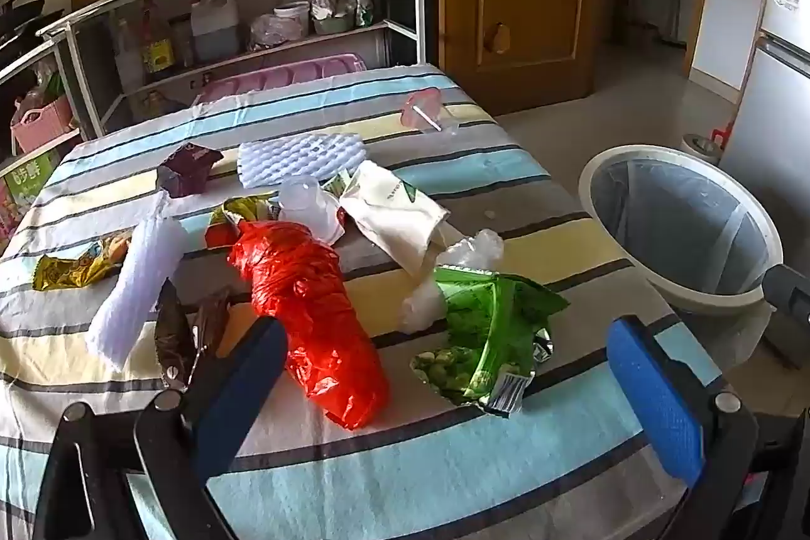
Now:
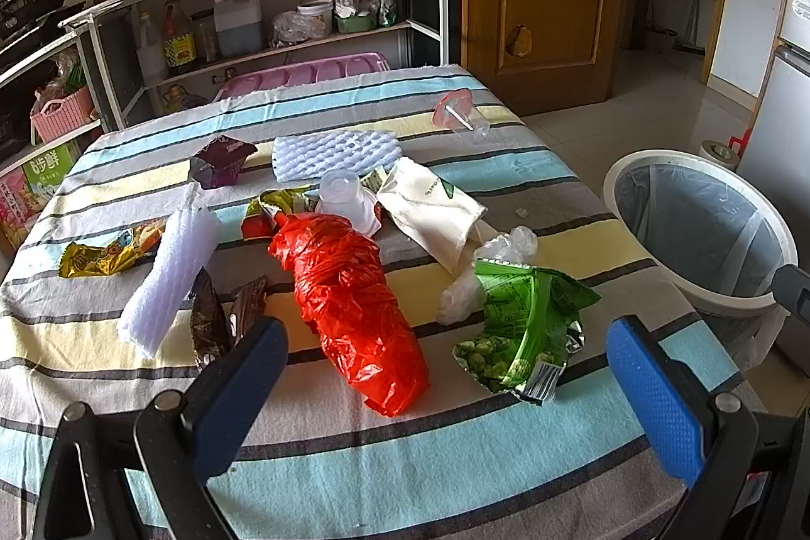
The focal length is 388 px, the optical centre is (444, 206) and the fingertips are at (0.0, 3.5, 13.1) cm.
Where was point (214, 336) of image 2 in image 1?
[179, 348]
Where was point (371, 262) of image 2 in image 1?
[328, 271]
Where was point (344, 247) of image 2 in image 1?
[300, 256]
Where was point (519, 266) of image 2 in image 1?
[480, 273]
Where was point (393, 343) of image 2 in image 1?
[349, 355]
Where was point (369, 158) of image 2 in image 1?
[333, 161]
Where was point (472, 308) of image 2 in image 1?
[434, 316]
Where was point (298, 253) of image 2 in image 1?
[255, 262]
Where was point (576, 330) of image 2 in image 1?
[544, 338]
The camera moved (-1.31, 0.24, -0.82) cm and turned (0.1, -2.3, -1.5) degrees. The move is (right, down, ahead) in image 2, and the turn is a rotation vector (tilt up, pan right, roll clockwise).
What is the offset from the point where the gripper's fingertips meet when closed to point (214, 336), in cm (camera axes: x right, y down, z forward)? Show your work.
In image 1: (179, 348)
Lens distortion: too large to triangulate
Depth ≈ 17.4 cm
Right of the camera ≈ -12.5 cm
Down from the camera ≈ 7.0 cm
From the fingertips = (right, down, depth) − fingertips = (-12.5, 7.0, 17.4) − (0.0, 3.5, 13.1) = (-12.5, 3.5, 4.3) cm
Between the fingers? no
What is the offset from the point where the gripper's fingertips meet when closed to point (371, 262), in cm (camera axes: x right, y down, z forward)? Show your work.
In image 1: (328, 271)
Lens distortion: too large to triangulate
Depth ≈ 19.3 cm
Right of the camera = (x − centre x) × depth / focal length = (371 − 444) × 19.3 / 388 = -3.6 cm
Down from the camera = (y − centre y) × depth / focal length = (262 − 206) × 19.3 / 388 = 2.8 cm
From the fingertips = (right, down, depth) − fingertips = (-3.6, 2.8, 19.3) − (0.0, 3.5, 13.1) = (-3.6, -0.7, 6.2) cm
Between the fingers? no
